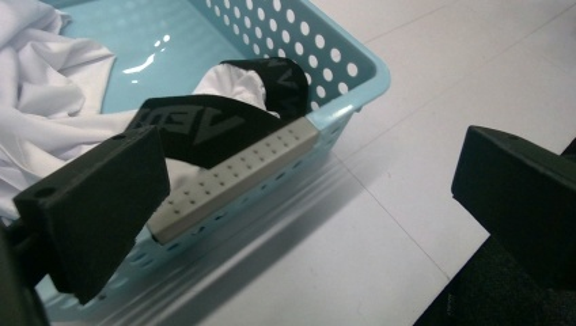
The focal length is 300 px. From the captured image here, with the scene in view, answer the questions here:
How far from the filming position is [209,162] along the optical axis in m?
0.131

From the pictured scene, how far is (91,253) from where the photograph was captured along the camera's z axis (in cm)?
6.0

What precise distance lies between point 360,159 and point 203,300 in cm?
14.7

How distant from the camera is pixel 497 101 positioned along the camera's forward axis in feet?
0.954

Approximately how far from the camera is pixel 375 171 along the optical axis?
22.7 cm

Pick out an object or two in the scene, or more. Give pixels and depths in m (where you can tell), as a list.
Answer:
- band (204,122)
- cloth (41,87): 0.192 m

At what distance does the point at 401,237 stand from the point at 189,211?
0.153m

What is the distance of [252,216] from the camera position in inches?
7.69

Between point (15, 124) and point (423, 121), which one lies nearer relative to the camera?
point (15, 124)

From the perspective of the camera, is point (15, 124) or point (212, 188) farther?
point (15, 124)

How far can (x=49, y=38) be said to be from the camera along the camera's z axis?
0.224 meters

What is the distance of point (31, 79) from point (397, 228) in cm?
27.2

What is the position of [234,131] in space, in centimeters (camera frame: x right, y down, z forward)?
(-2.5, -1.5, 13.7)

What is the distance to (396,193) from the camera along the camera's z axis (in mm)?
219

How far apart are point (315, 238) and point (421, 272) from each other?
0.238 ft

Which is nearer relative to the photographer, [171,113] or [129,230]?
[129,230]

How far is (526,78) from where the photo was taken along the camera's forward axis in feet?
1.042

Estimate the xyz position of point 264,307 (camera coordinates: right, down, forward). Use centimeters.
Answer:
(-1.4, 8.3, 16.8)
